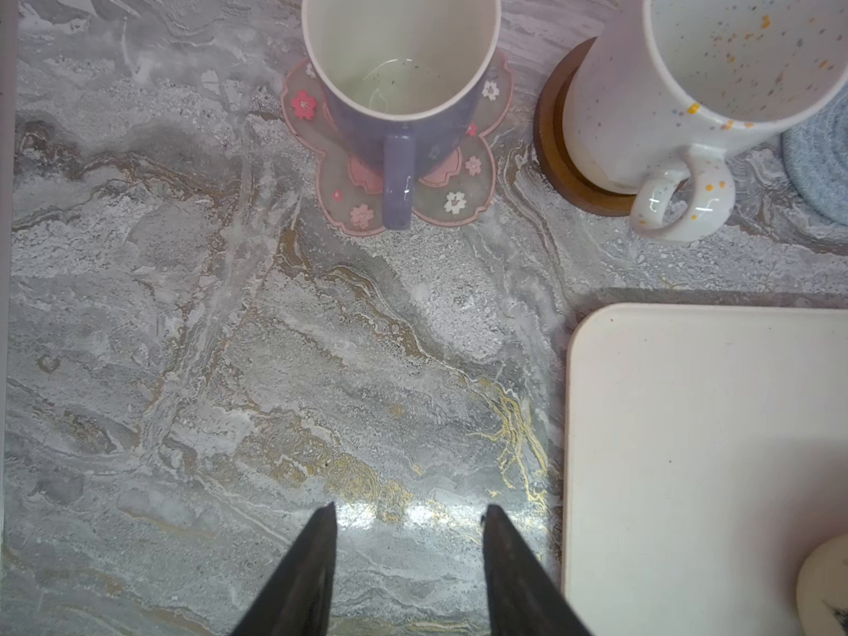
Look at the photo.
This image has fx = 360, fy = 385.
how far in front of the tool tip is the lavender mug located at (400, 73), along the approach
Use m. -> 0.225 metres.
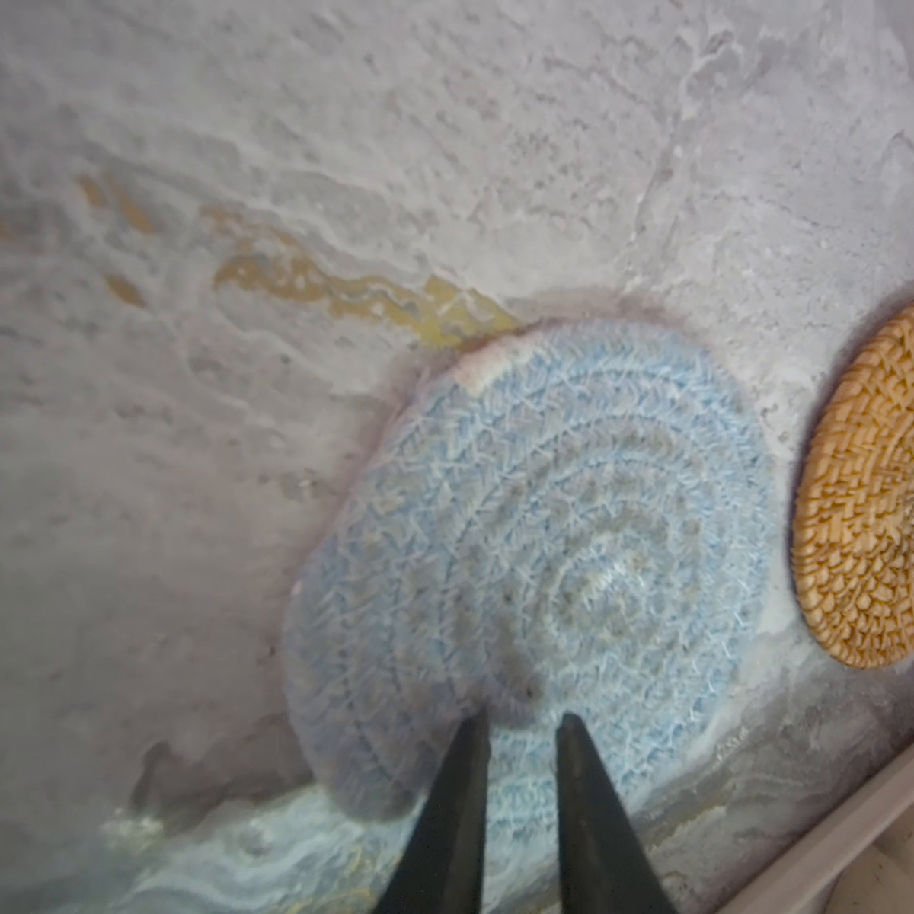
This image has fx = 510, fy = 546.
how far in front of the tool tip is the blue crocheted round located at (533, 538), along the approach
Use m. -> 0.022 metres.
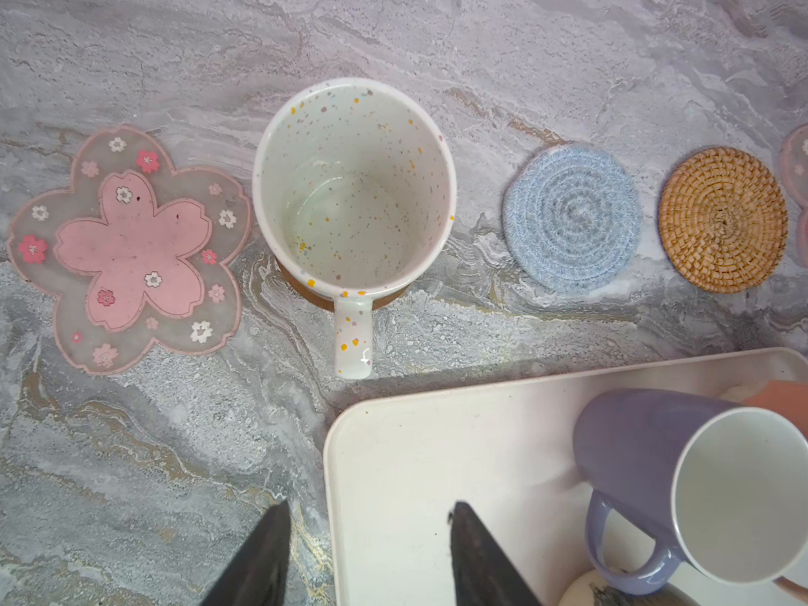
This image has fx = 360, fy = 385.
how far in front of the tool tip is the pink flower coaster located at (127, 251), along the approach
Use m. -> 0.177 metres.
